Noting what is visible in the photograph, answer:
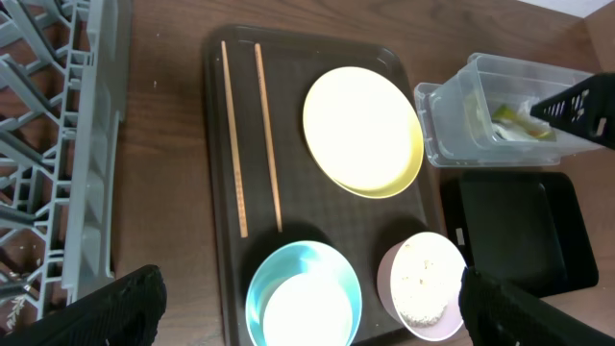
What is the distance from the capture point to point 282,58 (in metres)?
0.42

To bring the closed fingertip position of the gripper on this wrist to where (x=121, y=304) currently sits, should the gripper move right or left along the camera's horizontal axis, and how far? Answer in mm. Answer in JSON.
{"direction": "left", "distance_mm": 43}

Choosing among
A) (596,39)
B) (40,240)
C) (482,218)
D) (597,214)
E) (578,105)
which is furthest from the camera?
(596,39)

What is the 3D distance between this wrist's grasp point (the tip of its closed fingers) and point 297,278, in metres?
0.17

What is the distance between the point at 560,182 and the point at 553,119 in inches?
11.06

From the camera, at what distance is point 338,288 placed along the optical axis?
26.9cm

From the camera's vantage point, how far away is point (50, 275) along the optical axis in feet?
0.85

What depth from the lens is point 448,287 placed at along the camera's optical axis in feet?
1.33

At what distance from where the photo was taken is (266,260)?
0.30 m

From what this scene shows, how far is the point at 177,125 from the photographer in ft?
1.14

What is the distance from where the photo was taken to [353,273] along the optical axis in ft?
1.06

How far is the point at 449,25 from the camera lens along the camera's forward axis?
57.9 cm

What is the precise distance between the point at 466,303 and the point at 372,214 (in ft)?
1.04

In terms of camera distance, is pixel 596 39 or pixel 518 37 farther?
pixel 596 39

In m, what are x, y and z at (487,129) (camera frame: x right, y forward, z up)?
(0.230, 0.399, 0.058)

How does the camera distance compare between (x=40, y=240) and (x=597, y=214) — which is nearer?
(x=40, y=240)

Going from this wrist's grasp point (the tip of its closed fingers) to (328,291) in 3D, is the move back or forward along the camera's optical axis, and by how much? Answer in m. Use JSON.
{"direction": "forward", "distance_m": 0.171}

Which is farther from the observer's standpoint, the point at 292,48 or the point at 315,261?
the point at 292,48

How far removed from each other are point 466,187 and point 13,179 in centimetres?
55.4

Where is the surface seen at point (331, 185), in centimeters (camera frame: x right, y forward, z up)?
(2.8, 39.6, -1.4)

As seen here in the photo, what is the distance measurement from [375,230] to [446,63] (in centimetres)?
34.1

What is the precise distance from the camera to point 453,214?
0.45 meters

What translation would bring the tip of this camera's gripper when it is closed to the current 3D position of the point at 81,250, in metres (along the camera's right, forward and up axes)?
(-0.150, 0.109, -0.017)

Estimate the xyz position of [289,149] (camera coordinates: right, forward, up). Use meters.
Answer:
(-0.024, 0.387, 0.031)

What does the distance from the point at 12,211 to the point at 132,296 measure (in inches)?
9.33

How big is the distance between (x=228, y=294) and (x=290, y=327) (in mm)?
94

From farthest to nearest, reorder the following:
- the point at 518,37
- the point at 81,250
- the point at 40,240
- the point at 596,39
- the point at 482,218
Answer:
1. the point at 596,39
2. the point at 518,37
3. the point at 482,218
4. the point at 40,240
5. the point at 81,250
